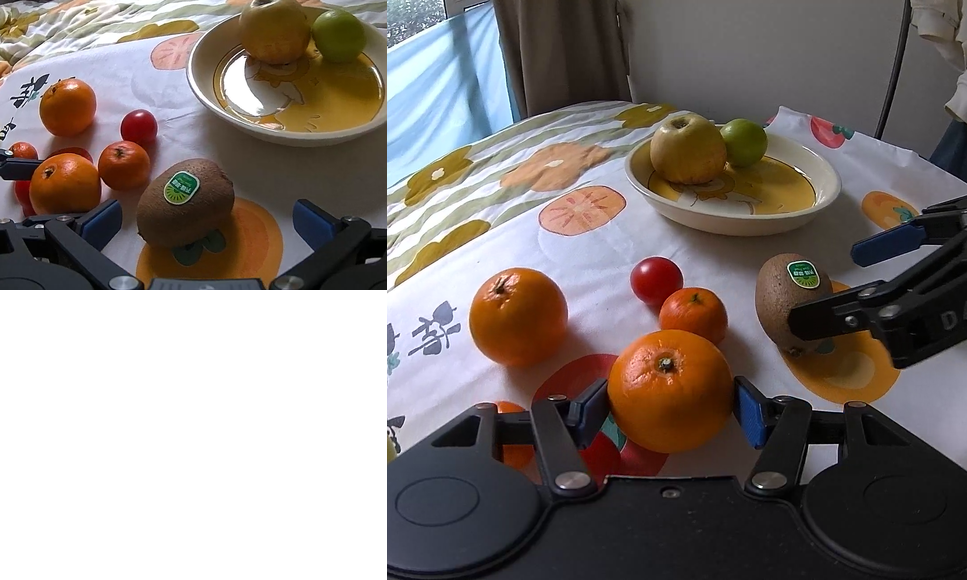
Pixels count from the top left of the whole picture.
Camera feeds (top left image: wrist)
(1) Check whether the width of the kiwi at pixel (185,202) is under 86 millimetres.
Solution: Yes.
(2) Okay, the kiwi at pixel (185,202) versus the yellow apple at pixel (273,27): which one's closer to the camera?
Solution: kiwi
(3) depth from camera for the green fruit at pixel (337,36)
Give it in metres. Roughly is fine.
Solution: 0.23
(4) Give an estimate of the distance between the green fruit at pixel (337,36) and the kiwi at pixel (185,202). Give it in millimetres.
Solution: 197
